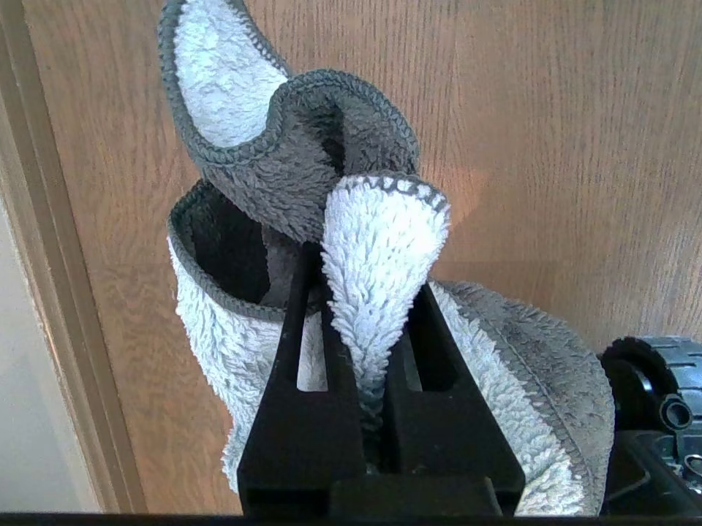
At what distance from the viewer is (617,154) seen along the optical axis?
465 mm

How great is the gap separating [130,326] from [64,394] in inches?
3.77

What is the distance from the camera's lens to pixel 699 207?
1.613 feet

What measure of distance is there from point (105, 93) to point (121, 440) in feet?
1.39

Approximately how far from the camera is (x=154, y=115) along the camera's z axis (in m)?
0.42

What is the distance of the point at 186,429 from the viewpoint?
0.60m

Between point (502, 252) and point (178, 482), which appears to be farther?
point (178, 482)

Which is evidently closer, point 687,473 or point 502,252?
point 687,473

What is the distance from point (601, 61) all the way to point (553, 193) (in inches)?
4.73

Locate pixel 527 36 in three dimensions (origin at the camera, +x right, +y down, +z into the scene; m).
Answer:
(0.149, -0.192, 0.417)

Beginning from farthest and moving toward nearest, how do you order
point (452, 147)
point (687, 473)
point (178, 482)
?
point (178, 482), point (452, 147), point (687, 473)

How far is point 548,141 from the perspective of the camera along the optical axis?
0.46m

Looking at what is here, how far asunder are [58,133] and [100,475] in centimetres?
39.4

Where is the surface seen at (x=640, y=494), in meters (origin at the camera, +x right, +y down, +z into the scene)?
(0.203, 0.163, 0.346)

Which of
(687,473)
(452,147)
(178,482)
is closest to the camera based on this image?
(687,473)

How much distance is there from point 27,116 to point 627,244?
584mm

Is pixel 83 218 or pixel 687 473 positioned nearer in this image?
pixel 687 473

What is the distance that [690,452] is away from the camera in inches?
14.84

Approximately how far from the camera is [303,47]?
0.41 metres

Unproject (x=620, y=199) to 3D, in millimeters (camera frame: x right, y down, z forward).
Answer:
(261, -62, 483)

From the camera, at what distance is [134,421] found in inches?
23.14

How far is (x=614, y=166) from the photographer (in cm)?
47.0

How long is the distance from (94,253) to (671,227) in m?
0.59
